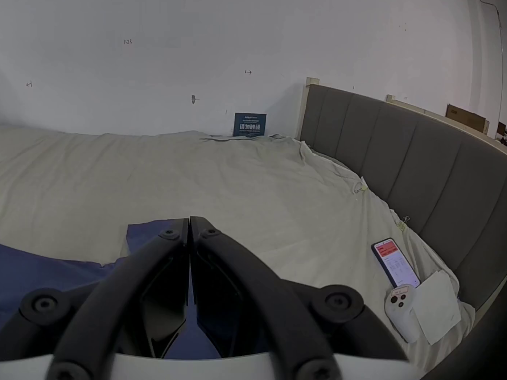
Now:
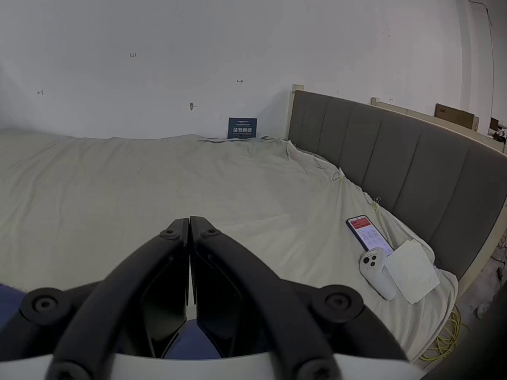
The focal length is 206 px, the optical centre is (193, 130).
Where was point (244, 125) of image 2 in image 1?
[252, 121]
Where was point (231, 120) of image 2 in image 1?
[238, 115]
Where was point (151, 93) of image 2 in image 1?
[149, 84]
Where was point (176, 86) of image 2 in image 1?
[177, 77]
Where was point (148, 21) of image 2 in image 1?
[146, 5]
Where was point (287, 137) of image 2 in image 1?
[299, 136]
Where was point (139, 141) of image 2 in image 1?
[133, 138]
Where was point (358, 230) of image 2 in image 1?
[385, 257]
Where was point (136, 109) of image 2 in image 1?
[132, 102]
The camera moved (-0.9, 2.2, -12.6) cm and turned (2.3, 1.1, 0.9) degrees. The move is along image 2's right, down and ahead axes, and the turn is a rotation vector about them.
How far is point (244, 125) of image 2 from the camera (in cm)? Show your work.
Match in image 1: (252, 121)
Lens distortion: small
With the camera's turn undone = (252, 121) rotated by (-2.3, -1.1, -0.9) degrees = (248, 128)
Shift in x = 248 - 244 = 4 px, too small to triangulate
Estimated depth ~ 120.4 cm
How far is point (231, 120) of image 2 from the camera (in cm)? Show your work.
Match in image 1: (238, 115)
Lens distortion: small
With the camera's turn undone = (238, 115) rotated by (-2.3, -1.1, -0.9) degrees = (234, 123)
Shift in x = 234 - 231 = 3 px, too small to triangulate
Estimated depth ~ 119.2 cm
